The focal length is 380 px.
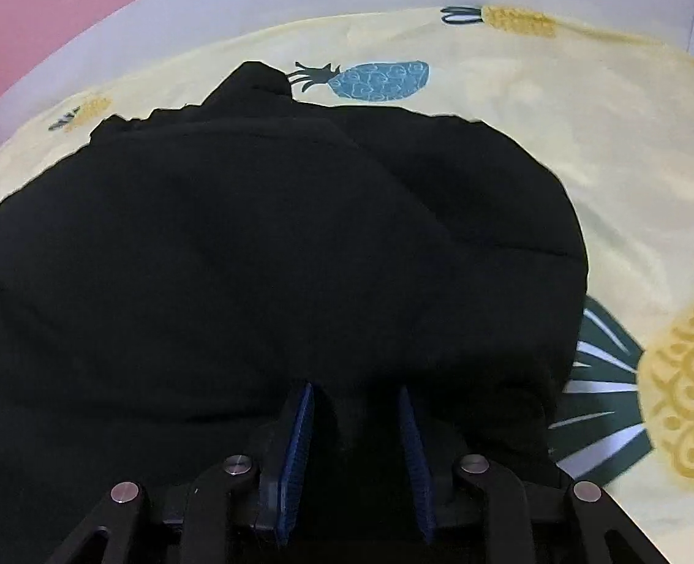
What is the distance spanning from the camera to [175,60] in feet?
1.654

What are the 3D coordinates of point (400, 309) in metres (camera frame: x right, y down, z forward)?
(0.015, 0.008, 0.105)

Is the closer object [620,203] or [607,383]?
[607,383]

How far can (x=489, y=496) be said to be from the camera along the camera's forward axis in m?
0.059

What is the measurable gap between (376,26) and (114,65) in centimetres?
48.9

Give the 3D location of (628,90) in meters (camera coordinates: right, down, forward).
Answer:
(0.300, -0.211, 0.283)

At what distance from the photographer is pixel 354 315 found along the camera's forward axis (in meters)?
0.105

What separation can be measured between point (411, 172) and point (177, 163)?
8.7 cm

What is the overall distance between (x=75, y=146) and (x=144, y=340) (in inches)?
19.02

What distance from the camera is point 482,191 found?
0.127 meters

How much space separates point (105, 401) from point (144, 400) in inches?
0.66

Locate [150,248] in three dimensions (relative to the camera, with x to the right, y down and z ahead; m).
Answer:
(-0.067, -0.012, 0.116)

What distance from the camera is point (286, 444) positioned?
3.05 inches

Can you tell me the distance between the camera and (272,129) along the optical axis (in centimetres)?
13.2

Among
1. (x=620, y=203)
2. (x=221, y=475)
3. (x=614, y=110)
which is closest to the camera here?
(x=221, y=475)

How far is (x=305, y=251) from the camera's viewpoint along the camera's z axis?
0.368 ft

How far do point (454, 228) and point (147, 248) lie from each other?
10.4 cm

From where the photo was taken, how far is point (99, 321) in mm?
109

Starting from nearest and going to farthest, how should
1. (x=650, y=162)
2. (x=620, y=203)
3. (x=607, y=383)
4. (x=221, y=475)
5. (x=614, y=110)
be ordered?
(x=221, y=475), (x=607, y=383), (x=620, y=203), (x=650, y=162), (x=614, y=110)

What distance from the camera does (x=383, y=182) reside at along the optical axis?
11.9 centimetres

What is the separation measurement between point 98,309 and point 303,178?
0.084m

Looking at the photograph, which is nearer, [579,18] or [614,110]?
[614,110]

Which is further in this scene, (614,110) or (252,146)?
(614,110)
